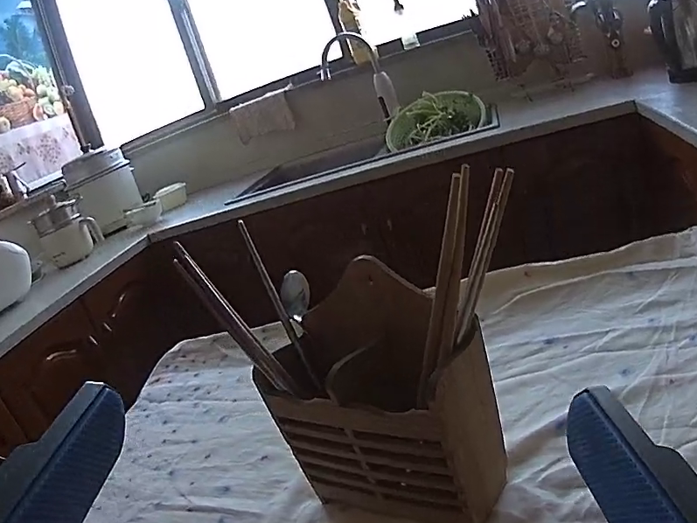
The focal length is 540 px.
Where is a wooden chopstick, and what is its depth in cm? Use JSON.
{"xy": [493, 218], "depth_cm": 29.0}
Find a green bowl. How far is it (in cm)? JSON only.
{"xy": [400, 127], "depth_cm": 158.7}
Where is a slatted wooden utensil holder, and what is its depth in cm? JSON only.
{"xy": [362, 442], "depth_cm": 33.1}
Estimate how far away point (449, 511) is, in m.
0.318
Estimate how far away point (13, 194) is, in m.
1.715
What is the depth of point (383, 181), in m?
1.353
